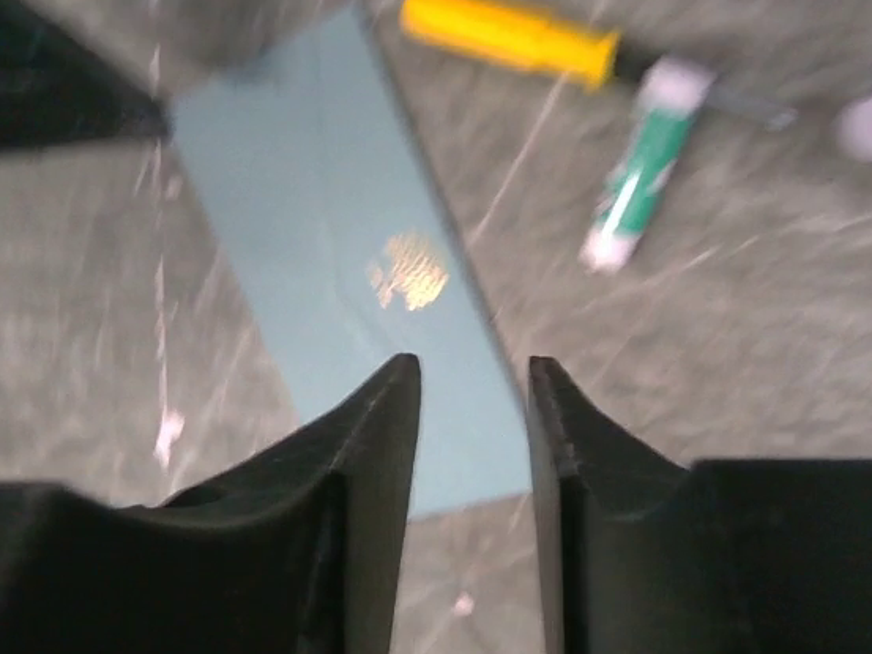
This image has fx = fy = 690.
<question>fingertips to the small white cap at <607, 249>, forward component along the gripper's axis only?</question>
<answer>9.4 centimeters.</answer>
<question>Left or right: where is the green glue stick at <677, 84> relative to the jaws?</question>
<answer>Right.</answer>
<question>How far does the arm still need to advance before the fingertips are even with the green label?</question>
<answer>10.2 centimeters.</answer>
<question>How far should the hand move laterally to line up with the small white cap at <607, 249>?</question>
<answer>4.5 centimeters right.</answer>
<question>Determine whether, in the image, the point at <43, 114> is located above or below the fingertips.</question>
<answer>Above.</answer>
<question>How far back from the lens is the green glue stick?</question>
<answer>22.9 centimeters.</answer>
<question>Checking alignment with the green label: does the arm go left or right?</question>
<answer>Right.</answer>
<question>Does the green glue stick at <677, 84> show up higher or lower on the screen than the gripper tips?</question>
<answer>Higher.</answer>
